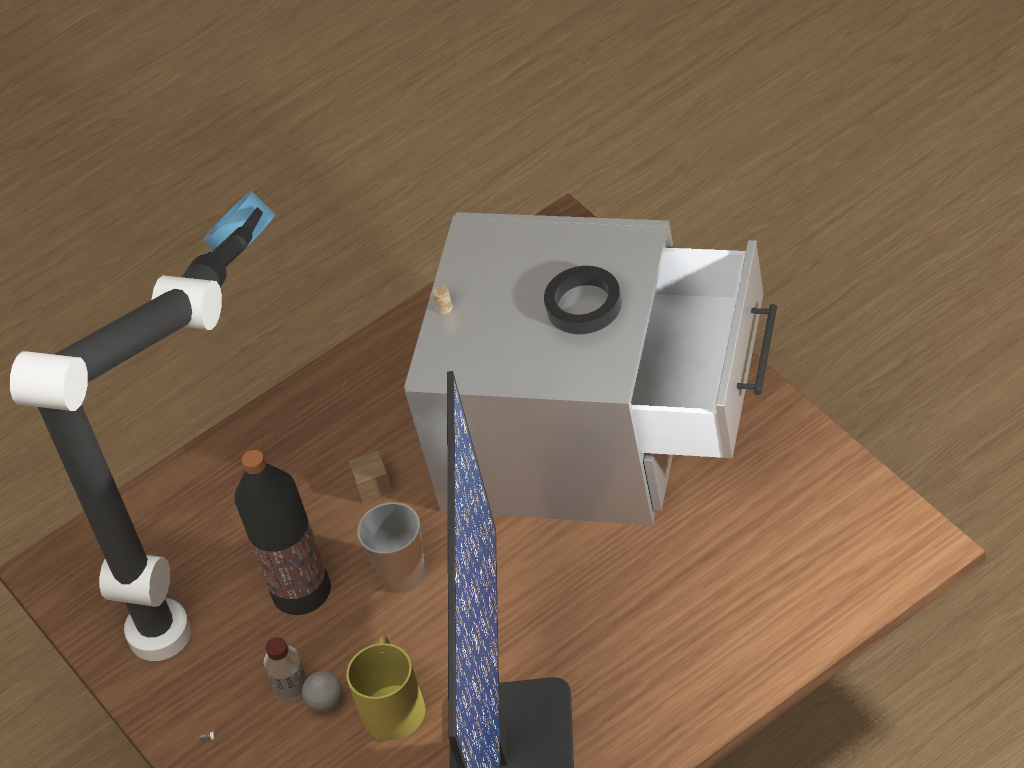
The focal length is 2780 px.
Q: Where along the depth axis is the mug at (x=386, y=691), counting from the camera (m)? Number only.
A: 3.89
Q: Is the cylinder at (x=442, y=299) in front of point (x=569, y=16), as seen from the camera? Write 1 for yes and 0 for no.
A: 1
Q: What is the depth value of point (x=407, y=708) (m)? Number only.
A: 3.80
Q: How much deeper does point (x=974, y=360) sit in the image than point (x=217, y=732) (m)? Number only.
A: 1.25
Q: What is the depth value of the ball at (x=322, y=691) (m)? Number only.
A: 3.85
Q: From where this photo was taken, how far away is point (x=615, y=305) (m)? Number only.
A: 3.88
